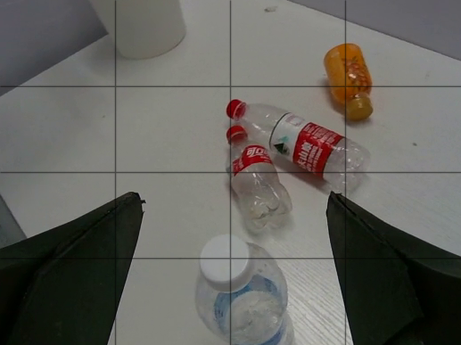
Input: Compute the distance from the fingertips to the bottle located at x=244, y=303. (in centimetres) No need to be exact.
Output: Roughly 11 cm
